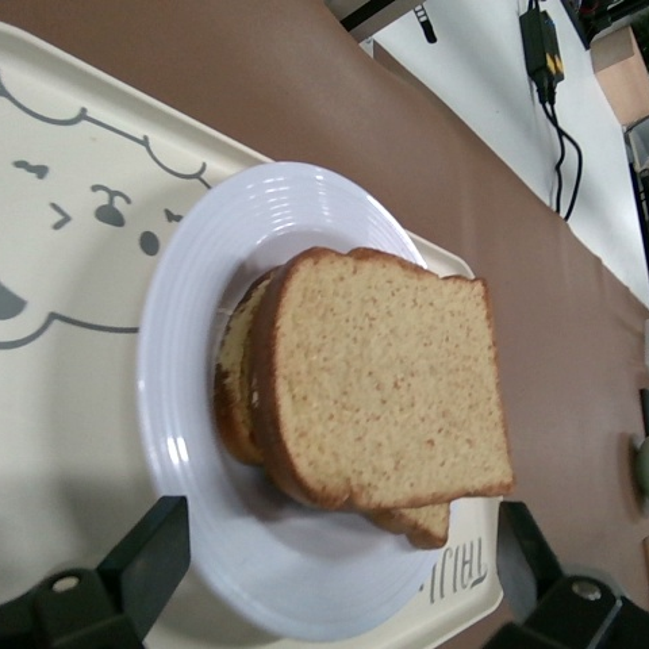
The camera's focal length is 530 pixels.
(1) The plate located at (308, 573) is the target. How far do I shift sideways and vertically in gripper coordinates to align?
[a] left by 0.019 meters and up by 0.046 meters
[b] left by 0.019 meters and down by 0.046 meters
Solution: [b] left by 0.019 meters and down by 0.046 meters
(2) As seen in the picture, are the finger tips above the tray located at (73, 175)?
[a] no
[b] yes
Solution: [a] no
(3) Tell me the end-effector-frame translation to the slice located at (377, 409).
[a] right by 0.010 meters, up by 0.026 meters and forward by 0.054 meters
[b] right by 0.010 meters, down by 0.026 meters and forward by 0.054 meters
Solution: [a] right by 0.010 meters, up by 0.026 meters and forward by 0.054 meters
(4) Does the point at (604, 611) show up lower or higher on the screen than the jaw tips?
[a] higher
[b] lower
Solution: [b] lower
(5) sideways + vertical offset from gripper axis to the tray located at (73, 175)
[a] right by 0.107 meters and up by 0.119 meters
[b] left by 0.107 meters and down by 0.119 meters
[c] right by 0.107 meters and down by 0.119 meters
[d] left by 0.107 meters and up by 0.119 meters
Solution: [d] left by 0.107 meters and up by 0.119 meters
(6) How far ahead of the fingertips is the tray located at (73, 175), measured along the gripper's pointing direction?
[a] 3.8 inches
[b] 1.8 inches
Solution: [b] 1.8 inches
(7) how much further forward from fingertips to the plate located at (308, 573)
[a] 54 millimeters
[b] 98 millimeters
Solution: [a] 54 millimeters
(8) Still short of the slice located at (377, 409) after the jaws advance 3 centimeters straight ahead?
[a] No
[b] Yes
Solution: [b] Yes
